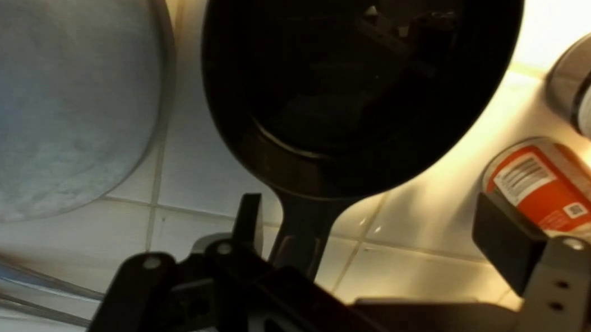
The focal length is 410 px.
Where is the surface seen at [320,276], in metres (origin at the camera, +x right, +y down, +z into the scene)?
(0.015, 0.066, 0.246)

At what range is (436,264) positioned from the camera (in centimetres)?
24.5

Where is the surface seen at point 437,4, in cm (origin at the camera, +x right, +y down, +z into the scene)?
(5.2, -5.9, 14.8)

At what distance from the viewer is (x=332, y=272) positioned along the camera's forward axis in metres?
0.244

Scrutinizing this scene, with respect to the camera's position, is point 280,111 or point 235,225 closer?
point 235,225

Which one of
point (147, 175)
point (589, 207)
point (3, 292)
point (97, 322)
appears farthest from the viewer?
point (3, 292)

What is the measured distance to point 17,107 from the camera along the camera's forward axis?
14.1cm

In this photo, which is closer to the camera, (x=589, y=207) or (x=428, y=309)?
(x=428, y=309)

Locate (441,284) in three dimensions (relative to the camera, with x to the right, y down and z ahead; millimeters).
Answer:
(91, 74, 257)

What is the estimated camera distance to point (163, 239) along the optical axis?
0.721 ft

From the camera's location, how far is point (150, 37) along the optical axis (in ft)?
0.426

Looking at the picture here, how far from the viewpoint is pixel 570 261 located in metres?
0.108

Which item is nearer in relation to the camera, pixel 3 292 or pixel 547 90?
pixel 547 90

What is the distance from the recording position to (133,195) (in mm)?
200

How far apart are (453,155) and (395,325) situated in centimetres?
12.9

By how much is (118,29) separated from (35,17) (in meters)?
0.024

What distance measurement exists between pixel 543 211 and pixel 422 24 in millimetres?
92

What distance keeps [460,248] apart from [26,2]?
0.232m

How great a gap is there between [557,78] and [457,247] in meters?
0.108

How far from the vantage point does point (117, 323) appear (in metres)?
0.088

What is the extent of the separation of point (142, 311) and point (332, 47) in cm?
11.3

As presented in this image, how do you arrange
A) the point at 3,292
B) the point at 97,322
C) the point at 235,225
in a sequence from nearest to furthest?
the point at 97,322 < the point at 235,225 < the point at 3,292

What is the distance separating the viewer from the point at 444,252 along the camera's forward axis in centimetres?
24.0
